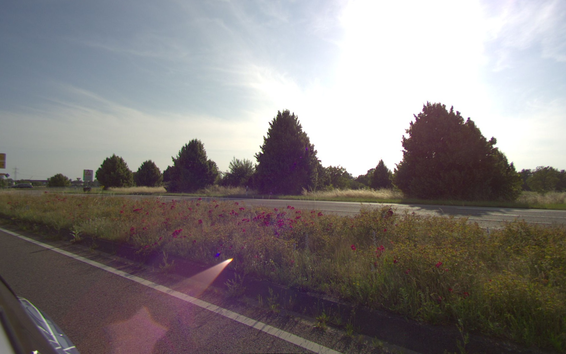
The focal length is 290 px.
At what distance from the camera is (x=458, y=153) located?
2179cm

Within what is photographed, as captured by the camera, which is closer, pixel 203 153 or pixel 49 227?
pixel 49 227

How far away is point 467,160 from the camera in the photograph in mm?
22072

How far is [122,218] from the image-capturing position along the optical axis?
8.10 meters

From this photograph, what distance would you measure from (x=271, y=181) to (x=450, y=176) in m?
15.9

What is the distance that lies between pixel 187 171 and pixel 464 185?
104ft

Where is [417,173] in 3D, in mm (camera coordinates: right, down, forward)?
(11109, -197, 23551)

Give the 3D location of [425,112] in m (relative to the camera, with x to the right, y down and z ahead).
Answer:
(12.53, -5.26, 25.06)

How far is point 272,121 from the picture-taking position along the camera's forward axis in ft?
112

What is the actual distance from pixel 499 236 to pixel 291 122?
96.0ft

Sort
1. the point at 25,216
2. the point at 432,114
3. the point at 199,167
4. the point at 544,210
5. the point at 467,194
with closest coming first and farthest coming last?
the point at 25,216 < the point at 544,210 < the point at 467,194 < the point at 432,114 < the point at 199,167

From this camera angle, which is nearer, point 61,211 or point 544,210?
point 61,211

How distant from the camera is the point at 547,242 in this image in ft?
14.0

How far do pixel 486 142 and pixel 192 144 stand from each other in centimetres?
3490

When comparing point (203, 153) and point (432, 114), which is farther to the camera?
point (203, 153)

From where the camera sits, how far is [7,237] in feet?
27.2

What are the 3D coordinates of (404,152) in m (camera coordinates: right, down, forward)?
(10.43, -1.87, 24.36)

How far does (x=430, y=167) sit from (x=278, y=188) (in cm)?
1437

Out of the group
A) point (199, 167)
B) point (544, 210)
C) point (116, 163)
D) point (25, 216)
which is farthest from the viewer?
point (116, 163)

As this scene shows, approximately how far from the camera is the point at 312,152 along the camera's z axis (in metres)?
32.7

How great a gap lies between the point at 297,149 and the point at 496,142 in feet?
55.5

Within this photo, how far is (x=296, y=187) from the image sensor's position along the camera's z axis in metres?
31.1

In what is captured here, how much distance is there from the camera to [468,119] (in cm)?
2328
